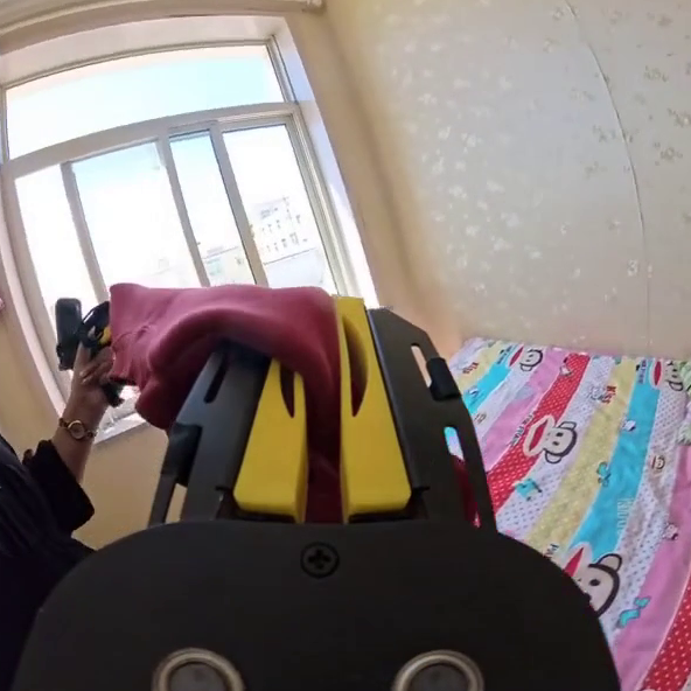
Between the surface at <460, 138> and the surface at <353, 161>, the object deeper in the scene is the surface at <353, 161>.
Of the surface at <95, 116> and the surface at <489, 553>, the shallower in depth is the surface at <489, 553>.
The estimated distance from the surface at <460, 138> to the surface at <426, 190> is 0.35 meters.
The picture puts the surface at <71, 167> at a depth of 1.10 meters.
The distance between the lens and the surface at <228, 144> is 1.55 meters.
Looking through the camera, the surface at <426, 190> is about 1.60 meters away.
